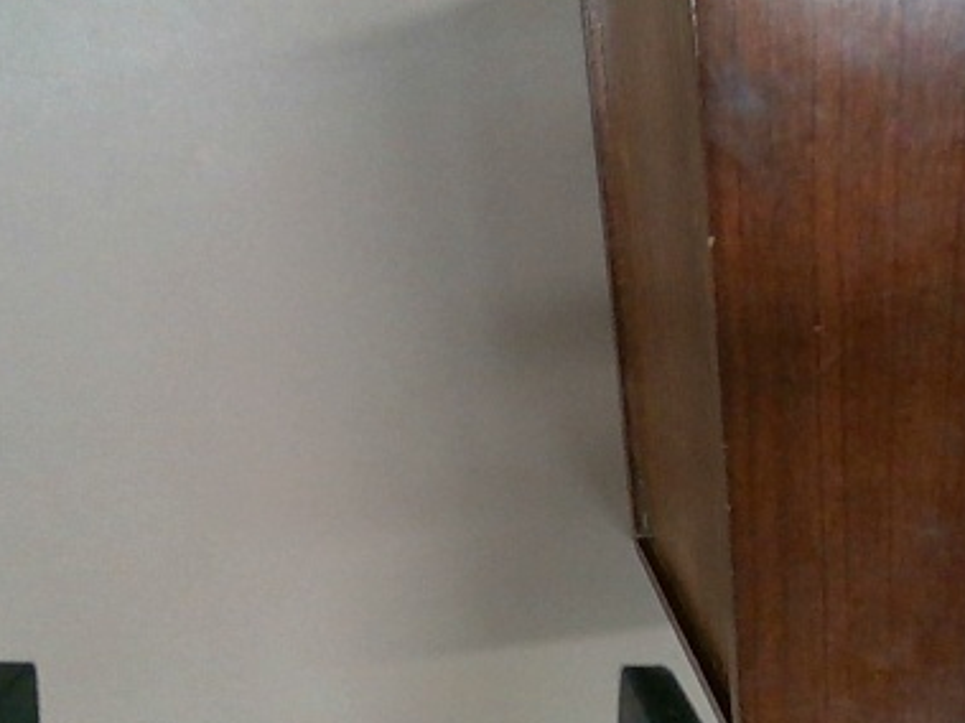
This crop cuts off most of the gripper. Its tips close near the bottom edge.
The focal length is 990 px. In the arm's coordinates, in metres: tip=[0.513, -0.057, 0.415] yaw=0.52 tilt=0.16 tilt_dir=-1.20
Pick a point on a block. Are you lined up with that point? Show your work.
Block: at (894, 103)
Going straight down, the gripper lands at: (388, 276)
Gap right in the image ≈ 0.182 m
Gap up in the image ≈ 0.095 m
Image right, in the arm's axes = (cos(yaw), sin(yaw)) = (cos(0.52), sin(0.52)) = (0.868, 0.497)
Image up, in the arm's axes = (-sin(yaw), cos(yaw)) = (-0.497, 0.868)
Move = gap right × image right + gap up × image up = 0.182 × (0.868, 0.497) + 0.095 × (-0.497, 0.868) = (0.111, 0.173) m
New position = tip + move = (0.513, -0.057) + (0.111, 0.173) = (0.624, 0.116) m
Length of the move = √(0.111² + 0.173²) = 0.206 m
Lined up (within 0.02 m)? 0.206 ≥ 0.02, so no
